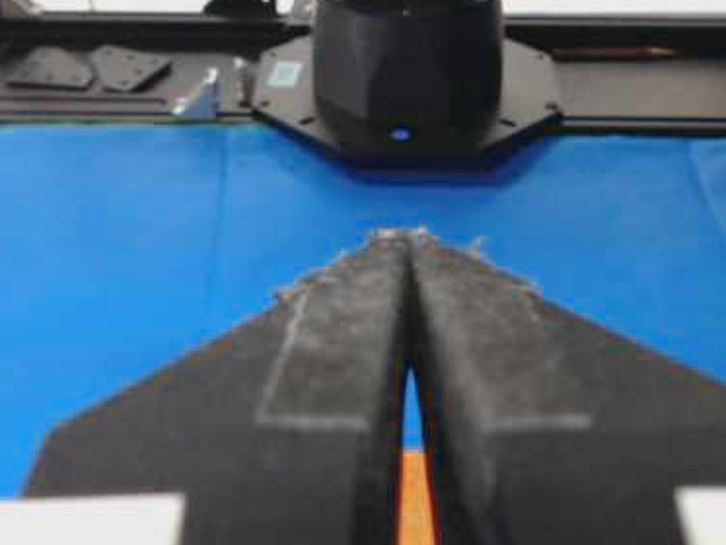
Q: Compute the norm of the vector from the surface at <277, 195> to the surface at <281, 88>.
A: around 91 mm
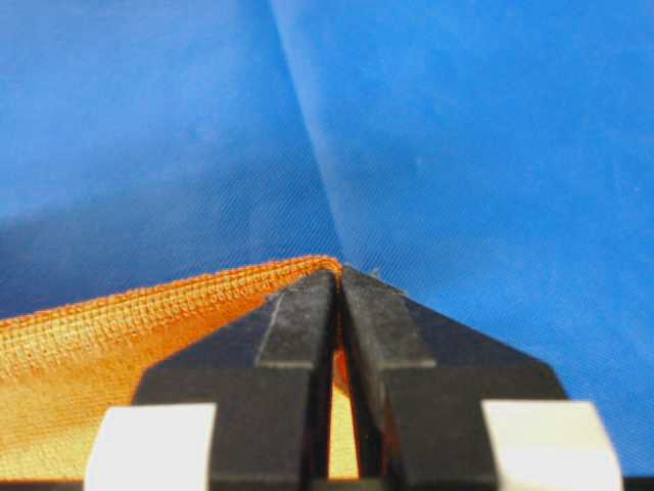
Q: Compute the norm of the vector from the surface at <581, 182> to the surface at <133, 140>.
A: around 180 mm
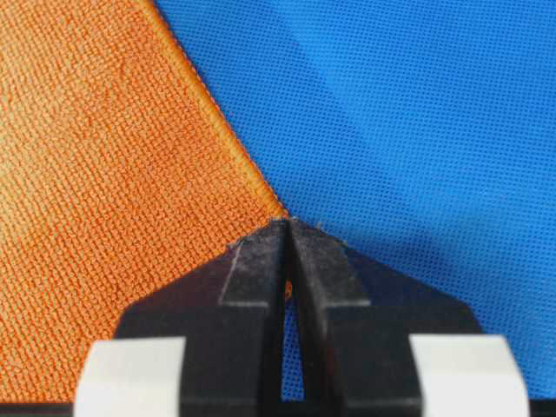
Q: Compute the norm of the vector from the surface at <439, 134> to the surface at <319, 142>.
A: around 31 mm
